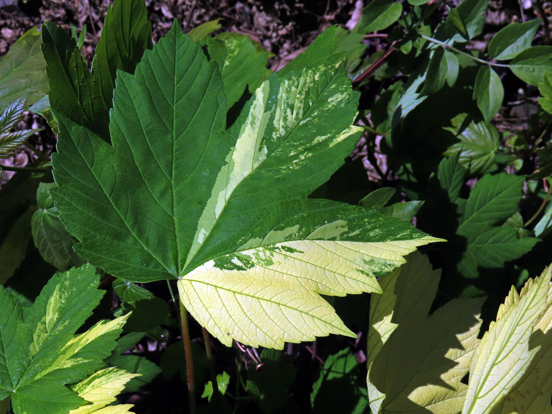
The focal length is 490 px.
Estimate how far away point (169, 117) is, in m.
0.16
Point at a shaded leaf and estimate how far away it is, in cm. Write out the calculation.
Position in the image: (52, 232)
Edges: (38, 185), (65, 270)
Size in pixels = √((65 − 38)² + (270 − 185)²) = 89 px
True size ≈ 3.6 cm
Distance = focal length × true size / size in pixels = 490 × 3.6 / 89 = 19.8 cm
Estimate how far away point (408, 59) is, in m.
0.22
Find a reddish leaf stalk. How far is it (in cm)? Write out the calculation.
Position in the image: (374, 66)
Edges: (353, 86), (396, 42)
Size in pixels = √((396 − 353)² + (86 − 42)²) = 62 px
True size ≈ 2.9 cm
Distance = focal length × true size / size in pixels = 490 × 2.9 / 62 = 22.9 cm
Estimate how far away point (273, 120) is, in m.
0.16
